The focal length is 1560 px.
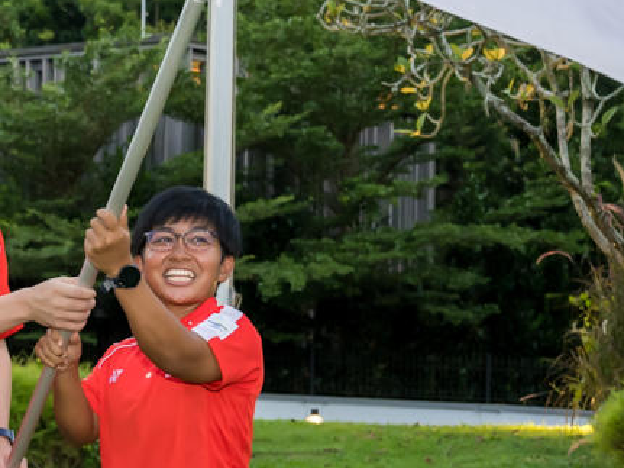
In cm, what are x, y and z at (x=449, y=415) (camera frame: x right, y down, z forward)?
(176, 233, 2006)

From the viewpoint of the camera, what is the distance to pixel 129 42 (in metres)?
23.7

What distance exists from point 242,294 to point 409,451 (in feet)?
37.7

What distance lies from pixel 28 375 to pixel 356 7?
6.91 metres

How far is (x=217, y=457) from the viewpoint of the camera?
11.9 feet

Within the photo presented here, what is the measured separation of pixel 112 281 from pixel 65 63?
2060 cm

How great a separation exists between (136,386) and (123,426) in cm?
10

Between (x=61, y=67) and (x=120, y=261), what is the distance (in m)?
20.9

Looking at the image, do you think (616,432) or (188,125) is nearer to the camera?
(616,432)

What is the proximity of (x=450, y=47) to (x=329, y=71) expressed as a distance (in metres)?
8.05

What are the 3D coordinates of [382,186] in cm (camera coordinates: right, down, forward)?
(105, -70, 2348)

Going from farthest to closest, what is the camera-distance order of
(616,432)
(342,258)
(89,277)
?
1. (342,258)
2. (616,432)
3. (89,277)

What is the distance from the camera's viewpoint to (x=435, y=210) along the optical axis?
2447cm

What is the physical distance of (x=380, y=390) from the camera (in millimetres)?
23199

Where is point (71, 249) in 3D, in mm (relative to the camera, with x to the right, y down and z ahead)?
(-3331, 215, 21491)

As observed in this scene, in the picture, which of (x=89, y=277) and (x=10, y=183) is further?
(x=10, y=183)

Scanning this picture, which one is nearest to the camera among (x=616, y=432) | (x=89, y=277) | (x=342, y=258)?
(x=89, y=277)

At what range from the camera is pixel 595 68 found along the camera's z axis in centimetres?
341

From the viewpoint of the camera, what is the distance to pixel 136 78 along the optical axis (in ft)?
76.2

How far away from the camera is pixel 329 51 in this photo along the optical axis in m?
23.7

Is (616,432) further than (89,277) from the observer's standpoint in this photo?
Yes

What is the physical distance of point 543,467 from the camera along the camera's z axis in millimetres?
12615

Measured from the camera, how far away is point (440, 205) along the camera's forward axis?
25.7 m
